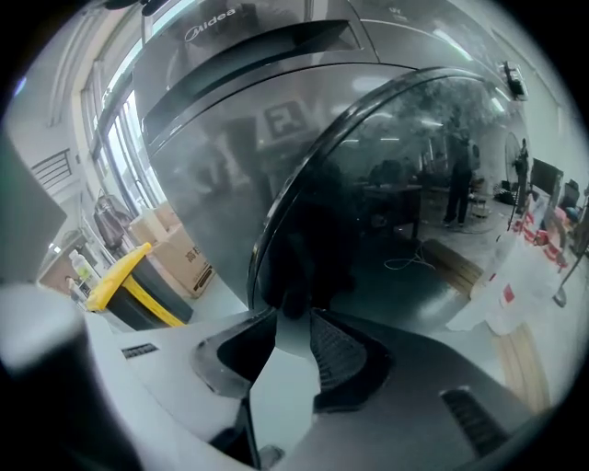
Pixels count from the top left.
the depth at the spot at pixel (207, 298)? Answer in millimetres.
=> approximately 862 millimetres
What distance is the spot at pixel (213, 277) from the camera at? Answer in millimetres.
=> approximately 1033 millimetres
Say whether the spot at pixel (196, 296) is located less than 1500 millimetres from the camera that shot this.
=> yes
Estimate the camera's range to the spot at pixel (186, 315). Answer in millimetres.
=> approximately 711 millimetres
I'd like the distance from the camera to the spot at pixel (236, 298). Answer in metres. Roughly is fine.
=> approximately 0.83 metres
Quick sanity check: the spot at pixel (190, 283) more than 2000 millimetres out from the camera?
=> no
